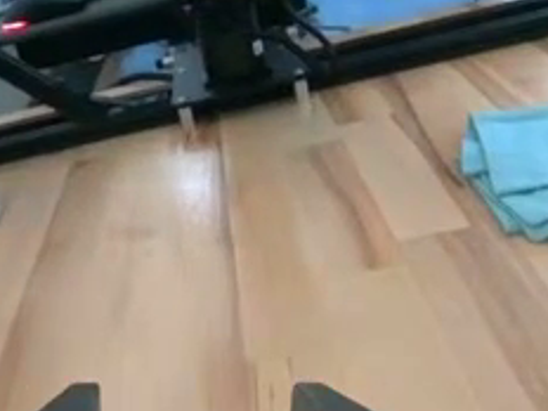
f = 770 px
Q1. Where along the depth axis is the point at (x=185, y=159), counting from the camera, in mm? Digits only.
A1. 645

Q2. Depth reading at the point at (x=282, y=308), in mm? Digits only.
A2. 413

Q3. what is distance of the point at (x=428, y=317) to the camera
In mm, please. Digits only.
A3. 387

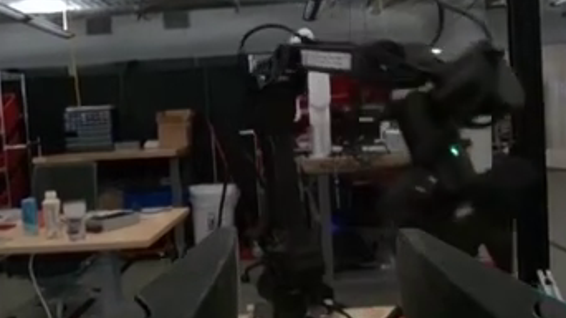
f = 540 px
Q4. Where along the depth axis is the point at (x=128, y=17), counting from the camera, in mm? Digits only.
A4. 5030

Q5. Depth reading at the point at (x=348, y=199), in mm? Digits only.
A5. 3451

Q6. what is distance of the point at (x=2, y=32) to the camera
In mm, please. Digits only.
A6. 5019

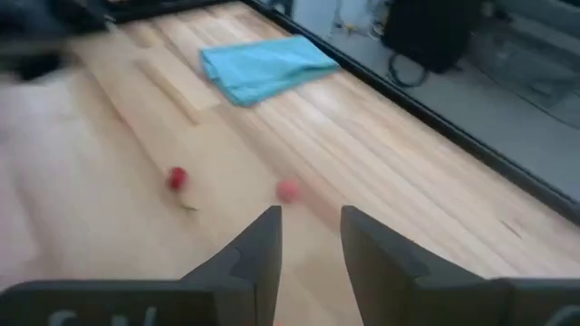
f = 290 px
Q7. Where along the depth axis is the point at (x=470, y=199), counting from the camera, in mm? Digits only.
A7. 398

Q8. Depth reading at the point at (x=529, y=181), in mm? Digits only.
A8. 412

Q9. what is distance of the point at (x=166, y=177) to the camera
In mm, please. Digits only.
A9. 361

